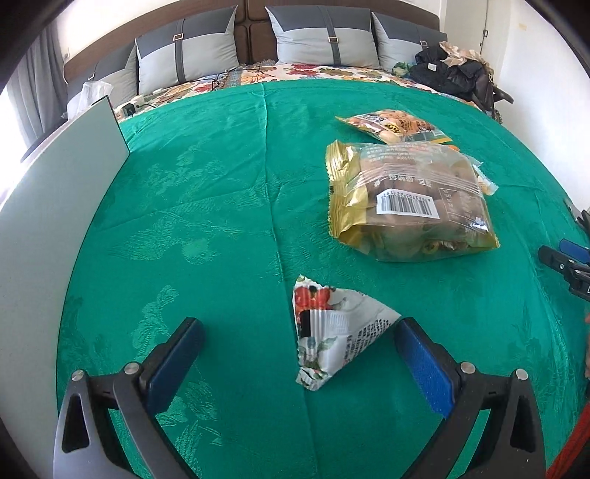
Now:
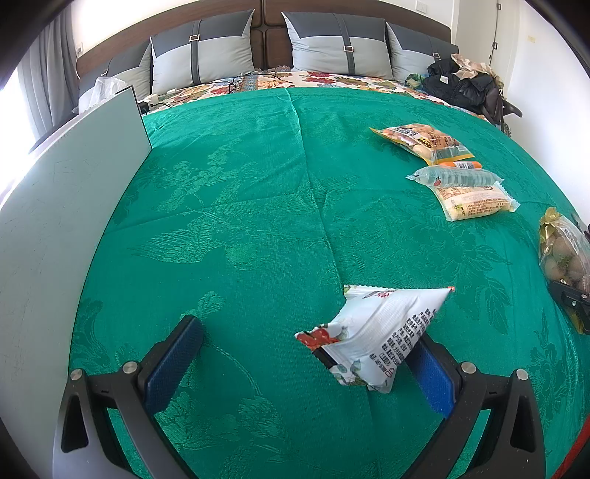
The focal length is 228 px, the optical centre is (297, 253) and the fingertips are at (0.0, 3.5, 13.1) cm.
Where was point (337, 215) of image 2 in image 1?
[287, 207]
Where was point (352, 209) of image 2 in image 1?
[304, 200]
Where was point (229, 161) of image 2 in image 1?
[195, 161]
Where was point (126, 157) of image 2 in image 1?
[104, 164]
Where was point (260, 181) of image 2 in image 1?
[221, 178]
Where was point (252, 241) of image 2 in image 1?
[205, 237]
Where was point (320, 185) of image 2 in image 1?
[276, 179]
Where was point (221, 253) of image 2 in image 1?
[178, 250]
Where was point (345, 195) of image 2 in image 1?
[299, 187]
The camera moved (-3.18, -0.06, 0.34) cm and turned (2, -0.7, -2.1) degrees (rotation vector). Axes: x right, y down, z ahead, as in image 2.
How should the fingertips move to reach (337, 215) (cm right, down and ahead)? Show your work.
Match in image 1: (287, 207)
Lens distortion: small
Corrected for the turn = (287, 207) rotated by (-2, 0.7, 2.1) degrees = (291, 215)
Shift in x = 291 − 337 = -46 px
Pixels from centre = 291 − 297 = -6 px
Depth = (focal length × move right − pixels from centre × move ahead) ÷ shift = (228 × (-3.18) − (-6) × 0.34) ÷ (-46) = (-725.04 − (-2.04)) ÷ (-46) = -723 ÷ (-46) = 15.7 cm
Right of the camera = (x − centre x) × depth ÷ focal length = (337 − 297) × 15.7 ÷ 228 = 2.8 cm
Down from the camera = (y − centre y) × depth ÷ focal length = (215 − 253) × 15.7 ÷ 228 = -2.6 cm
Offset = (right, down, depth) − fingertips = (2.8, -2.6, 15.7) − (0.0, 3.5, 13.1) = (2.8, -6.1, 2.6) cm
Between the fingers? no
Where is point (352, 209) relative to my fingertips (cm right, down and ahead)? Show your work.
Match in image 1: (304, 200)
Lens distortion: small
Corrected for the turn = (304, 200) rotated by (-2, 0.7, 2.1) degrees = (309, 209)
Shift in x = 309 − 352 = -43 px
Pixels from centre = 309 − 297 = 12 px
Depth = (focal length × move right − pixels from centre × move ahead) ÷ shift = (228 × (-3.18) − 12 × 0.34) ÷ (-43) = (-725.04 − 4.08) ÷ (-43) = -729.12 ÷ (-43) = 17.0 cm
Right of the camera ≈ 4.2 cm
Down from the camera ≈ -3.4 cm
Offset = (right, down, depth) − fingertips = (4.2, -3.4, 17.0) − (0.0, 3.5, 13.1) = (4.2, -6.9, 3.9) cm
Between the fingers? no
